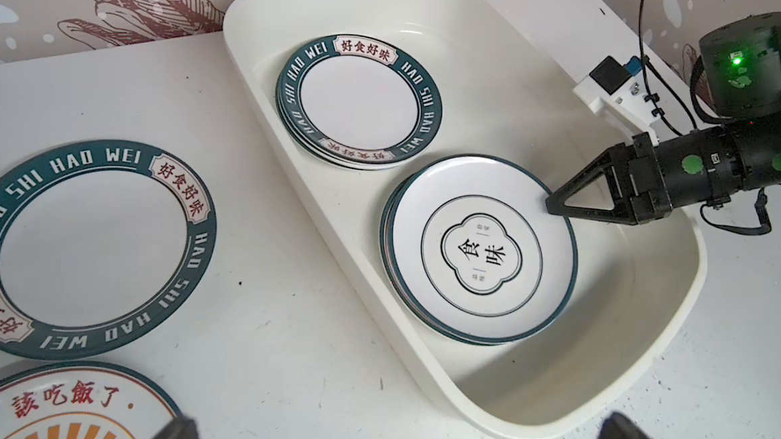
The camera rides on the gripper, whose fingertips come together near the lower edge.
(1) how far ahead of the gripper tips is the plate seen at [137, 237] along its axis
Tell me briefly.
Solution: Roughly 0.260 meters ahead of the tips.
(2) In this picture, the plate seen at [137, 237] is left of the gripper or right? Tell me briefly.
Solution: From what I can see, left.
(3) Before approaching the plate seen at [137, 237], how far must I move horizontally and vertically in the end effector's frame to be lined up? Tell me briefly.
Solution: Move 0.214 meters to the left and 0.127 meters down.
